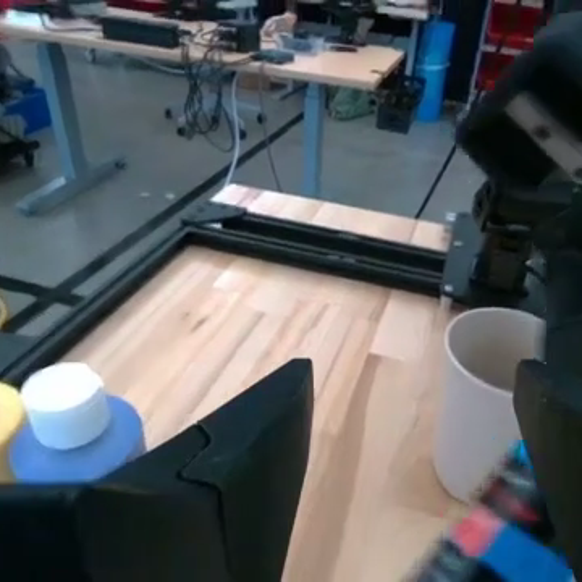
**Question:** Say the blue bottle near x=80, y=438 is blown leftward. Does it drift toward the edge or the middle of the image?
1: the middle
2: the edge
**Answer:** 2

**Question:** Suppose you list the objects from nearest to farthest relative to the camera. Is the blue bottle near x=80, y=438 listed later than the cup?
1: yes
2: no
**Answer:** 2

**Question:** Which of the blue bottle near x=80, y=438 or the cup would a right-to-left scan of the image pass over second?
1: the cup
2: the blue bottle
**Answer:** 2

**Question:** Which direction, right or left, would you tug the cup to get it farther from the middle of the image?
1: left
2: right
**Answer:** 2

